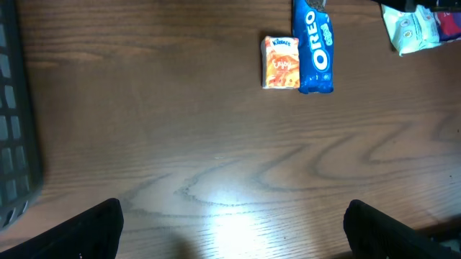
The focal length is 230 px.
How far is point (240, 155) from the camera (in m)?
0.366
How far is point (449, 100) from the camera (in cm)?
42.3
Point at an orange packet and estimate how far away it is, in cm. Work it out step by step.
Pixel: (279, 47)
Endpoints: (279, 38), (281, 88)
Size in the image = sqrt((281 - 279)**2 + (88 - 38)**2) = 50 px
Physical size ~ 7.2 cm
Depth = focal length * physical size / size in the image = 230 * 7.2 / 50 = 33.1 cm
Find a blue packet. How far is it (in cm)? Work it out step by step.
Pixel: (312, 28)
Endpoints: (298, 47), (333, 45)
Size in the image = sqrt((333 - 298)**2 + (47 - 45)**2) = 35 px
Physical size ~ 5.0 cm
Depth = focal length * physical size / size in the image = 230 * 5.0 / 35 = 32.9 cm
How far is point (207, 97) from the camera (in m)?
0.355
